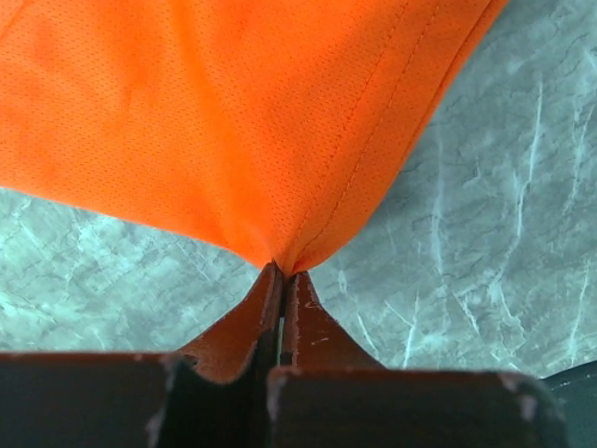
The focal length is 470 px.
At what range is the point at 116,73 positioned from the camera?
132mm

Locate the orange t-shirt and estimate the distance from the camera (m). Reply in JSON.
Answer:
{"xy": [226, 85], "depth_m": 0.130}

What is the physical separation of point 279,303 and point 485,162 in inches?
3.30

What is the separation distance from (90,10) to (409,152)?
3.89 inches

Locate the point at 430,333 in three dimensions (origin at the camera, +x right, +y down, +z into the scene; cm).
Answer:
(5.4, 4.5, 19.2)

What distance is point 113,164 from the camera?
14.7cm

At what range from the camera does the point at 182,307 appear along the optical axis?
7.43 inches

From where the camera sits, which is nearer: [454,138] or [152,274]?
[454,138]

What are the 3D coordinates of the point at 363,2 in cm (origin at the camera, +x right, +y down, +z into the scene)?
(1.7, -5.7, 11.9)

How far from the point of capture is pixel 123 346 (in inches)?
8.02

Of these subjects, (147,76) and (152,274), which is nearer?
(147,76)

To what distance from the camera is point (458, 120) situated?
140 mm

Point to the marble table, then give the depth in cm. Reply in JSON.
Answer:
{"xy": [525, 241], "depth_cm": 16.4}

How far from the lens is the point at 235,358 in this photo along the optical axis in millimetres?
76

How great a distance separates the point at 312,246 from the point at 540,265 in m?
0.088

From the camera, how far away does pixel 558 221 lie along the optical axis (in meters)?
0.159

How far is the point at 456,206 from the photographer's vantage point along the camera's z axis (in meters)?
0.157

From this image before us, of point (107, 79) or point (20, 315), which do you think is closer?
point (107, 79)
